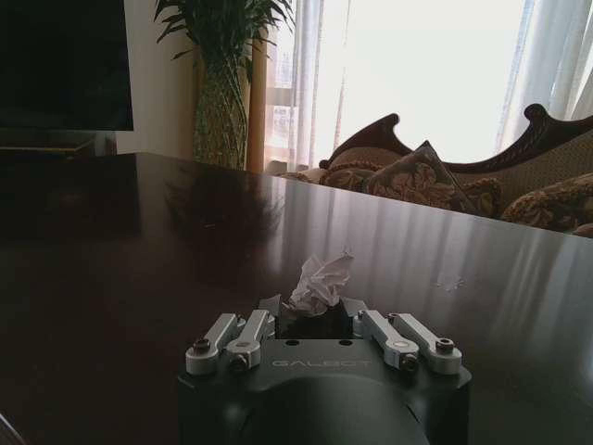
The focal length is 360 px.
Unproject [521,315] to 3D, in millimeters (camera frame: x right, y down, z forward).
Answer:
(147, 59, 231)

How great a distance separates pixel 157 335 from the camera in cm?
19.6

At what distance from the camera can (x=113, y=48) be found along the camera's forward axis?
6.477 feet

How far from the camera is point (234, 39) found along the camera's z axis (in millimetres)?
1847

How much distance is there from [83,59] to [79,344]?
7.303 ft

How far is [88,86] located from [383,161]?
1.642m

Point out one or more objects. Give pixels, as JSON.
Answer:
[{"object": "white paper wad", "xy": [320, 277]}]

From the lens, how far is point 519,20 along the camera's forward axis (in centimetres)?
178.1

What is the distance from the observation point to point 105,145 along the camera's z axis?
7.539ft

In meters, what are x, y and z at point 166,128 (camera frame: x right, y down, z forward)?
(-0.935, -0.713, 2.658)

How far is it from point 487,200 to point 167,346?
4.554 ft

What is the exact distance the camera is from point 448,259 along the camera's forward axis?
1.016 feet

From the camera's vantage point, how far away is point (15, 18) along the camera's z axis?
1.732 meters

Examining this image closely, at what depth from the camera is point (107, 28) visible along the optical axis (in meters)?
1.930

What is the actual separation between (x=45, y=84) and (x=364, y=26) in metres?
1.809

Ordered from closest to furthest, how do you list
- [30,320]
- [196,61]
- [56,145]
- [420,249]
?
[30,320], [420,249], [56,145], [196,61]

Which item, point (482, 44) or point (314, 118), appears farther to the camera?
point (314, 118)

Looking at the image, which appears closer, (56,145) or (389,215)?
(389,215)
